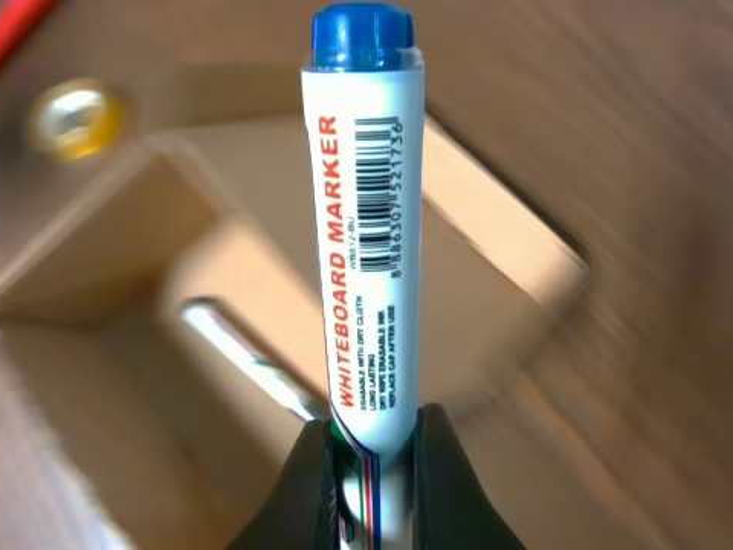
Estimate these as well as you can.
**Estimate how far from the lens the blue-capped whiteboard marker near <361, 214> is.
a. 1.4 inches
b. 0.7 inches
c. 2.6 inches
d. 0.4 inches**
c

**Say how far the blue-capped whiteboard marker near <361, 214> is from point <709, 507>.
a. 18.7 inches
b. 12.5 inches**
b

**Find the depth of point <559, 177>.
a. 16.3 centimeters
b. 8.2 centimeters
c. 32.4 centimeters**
c

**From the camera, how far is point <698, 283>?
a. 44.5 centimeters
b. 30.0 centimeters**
b

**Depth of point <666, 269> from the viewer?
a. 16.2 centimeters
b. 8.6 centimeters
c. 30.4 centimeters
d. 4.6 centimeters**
c

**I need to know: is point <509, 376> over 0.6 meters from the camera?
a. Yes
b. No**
b

